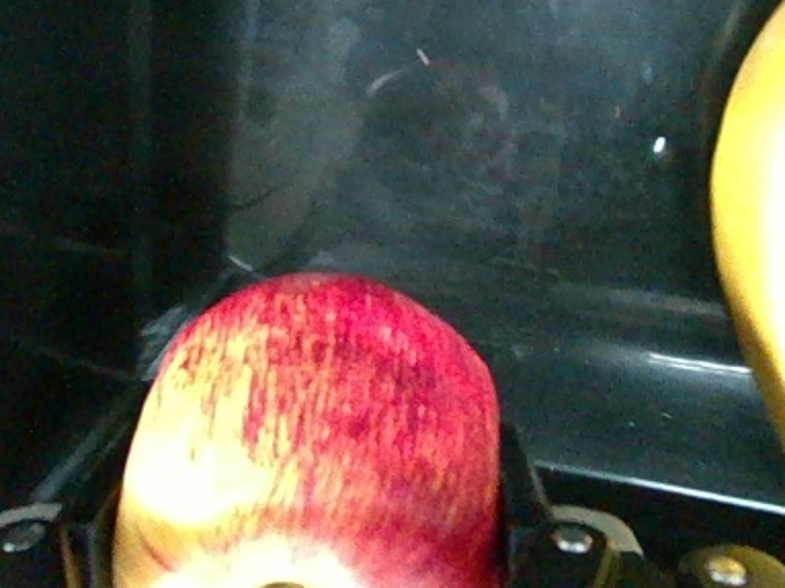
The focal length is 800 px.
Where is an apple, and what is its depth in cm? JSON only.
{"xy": [310, 511], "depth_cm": 11.0}
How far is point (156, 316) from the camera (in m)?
0.26
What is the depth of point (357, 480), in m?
0.11
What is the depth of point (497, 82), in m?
0.21
